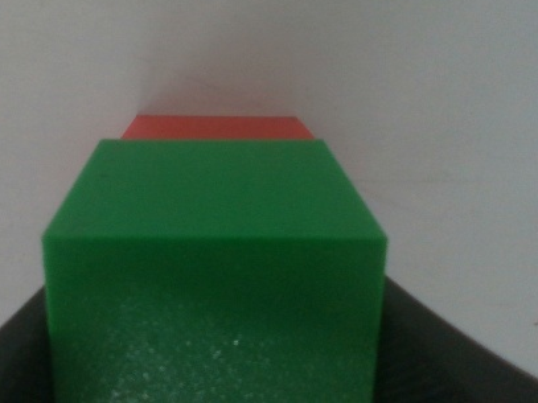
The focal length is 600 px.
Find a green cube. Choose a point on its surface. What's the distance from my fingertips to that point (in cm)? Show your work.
Where the fingertips would meet: at (224, 311), depth ≈ 11.9 cm
Green cube: at (216, 242), depth ≈ 9.0 cm
Ahead = object depth - fingertip depth = 9.0 - 11.9 = -2.9 cm
Right of the fingertips ≈ -0.2 cm
Down from the fingertips ≈ -1.7 cm
Distance = sqrt(ahead^2 + right^2 + down^2) = sqrt((-2.9)^2 + (-0.2)^2 + (-1.7)^2) = 3.4 cm
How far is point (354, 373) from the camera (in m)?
0.10
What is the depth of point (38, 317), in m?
0.10
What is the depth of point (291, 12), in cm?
17.4
